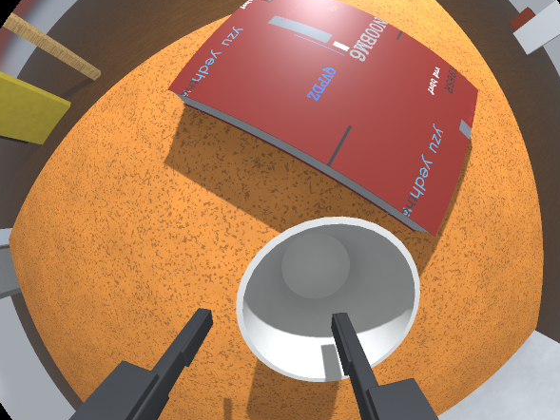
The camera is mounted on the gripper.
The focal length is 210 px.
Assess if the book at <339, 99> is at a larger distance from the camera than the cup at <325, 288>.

no

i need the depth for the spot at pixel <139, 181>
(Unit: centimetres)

Approximately 18 cm.

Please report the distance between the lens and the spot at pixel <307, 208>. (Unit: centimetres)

Its depth is about 17 cm.

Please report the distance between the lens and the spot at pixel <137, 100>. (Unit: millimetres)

Somewhere near 177 mm.

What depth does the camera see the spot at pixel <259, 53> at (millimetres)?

It's roughly 136 mm from the lens.

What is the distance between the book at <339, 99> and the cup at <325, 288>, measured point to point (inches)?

About 6 in.

